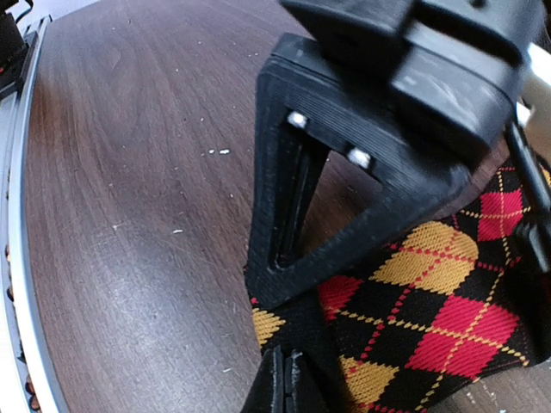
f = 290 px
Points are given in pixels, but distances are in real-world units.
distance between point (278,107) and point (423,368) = 10.6 cm.
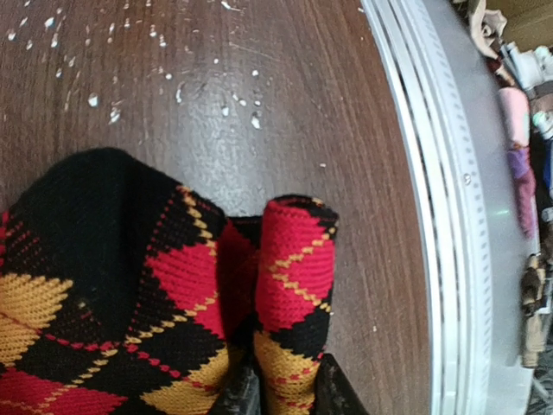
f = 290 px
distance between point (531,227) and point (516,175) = 10.1 cm.
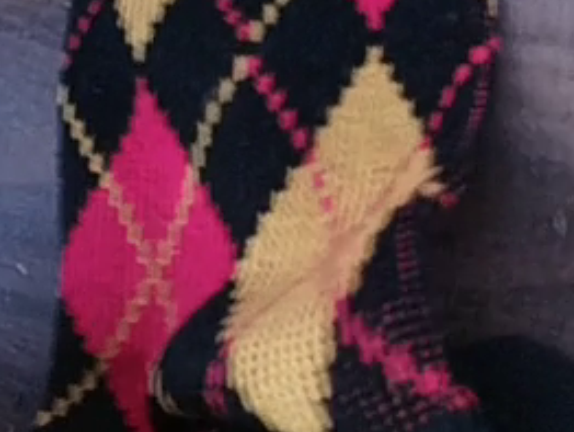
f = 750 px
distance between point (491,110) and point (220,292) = 4.6 cm.
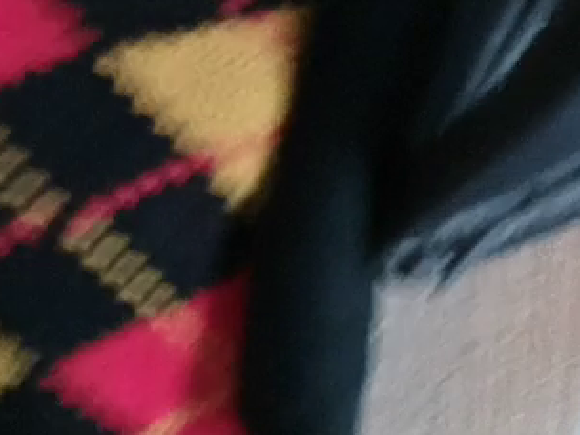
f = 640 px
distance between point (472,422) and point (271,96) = 9.3 cm.
